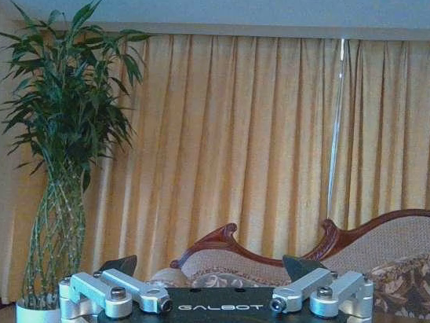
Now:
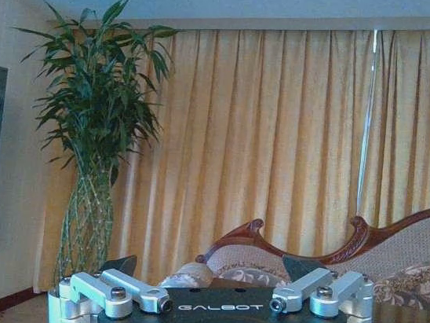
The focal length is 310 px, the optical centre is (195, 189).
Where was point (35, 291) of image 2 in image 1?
[4, 301]
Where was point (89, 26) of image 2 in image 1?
[58, 27]
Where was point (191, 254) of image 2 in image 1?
[166, 259]
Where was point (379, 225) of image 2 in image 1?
[348, 228]
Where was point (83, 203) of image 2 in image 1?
[54, 209]
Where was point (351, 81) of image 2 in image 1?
[320, 87]
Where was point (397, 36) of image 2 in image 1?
[362, 45]
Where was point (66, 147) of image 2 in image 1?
[35, 152]
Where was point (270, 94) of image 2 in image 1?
[243, 99]
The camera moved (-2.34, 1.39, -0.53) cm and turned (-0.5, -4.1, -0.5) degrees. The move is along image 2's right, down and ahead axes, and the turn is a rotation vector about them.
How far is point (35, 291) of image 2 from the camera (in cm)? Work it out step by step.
Match in image 1: (4, 301)
Lens distortion: small
With the camera's turn undone = (4, 301) rotated by (0.5, 4.1, 0.5) degrees = (33, 292)
Shift in x = 33 - 35 = -2 px, too small to triangulate
Depth by eye: about 258.4 cm
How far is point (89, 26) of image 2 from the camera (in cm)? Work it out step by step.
Match in image 1: (58, 27)
Lens distortion: small
With the camera's turn undone = (58, 27) rotated by (0.5, 4.1, 0.5) degrees = (85, 27)
Shift in x = 85 - 89 = -4 px, too small to triangulate
Depth by eye: about 244.9 cm
